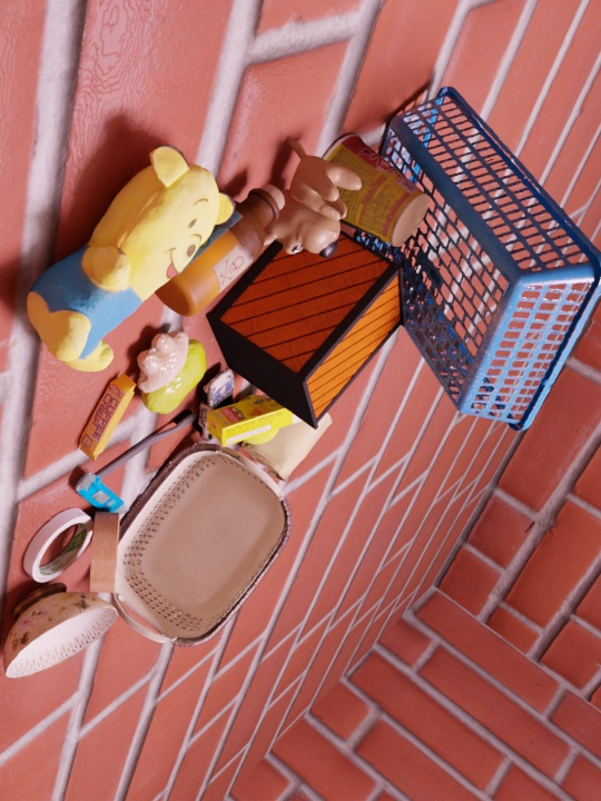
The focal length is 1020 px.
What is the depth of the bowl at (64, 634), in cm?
118.8
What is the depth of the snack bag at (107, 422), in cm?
106.7
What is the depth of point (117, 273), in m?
0.825
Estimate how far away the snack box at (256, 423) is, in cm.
124.7
